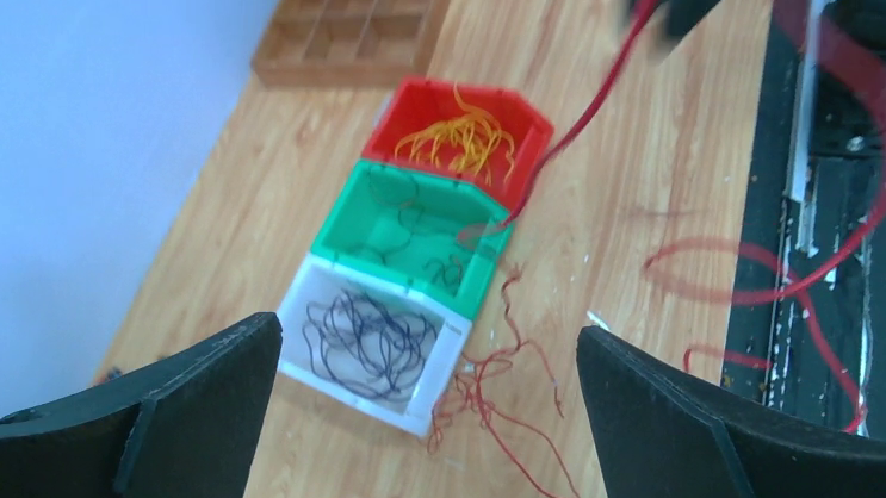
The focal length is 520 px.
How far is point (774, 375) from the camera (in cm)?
44.4
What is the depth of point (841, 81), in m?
0.516
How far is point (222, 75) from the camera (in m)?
0.760
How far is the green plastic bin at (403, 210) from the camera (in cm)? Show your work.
Real size ≈ 18.3 cm
Edges: (339, 196), (496, 262)
Size in the image = √((496 − 339)² + (262 − 196)²) = 170 px
Distance = focal length × real size ÷ size in the image = 520 × 18.3 ÷ 170 = 56.0 cm
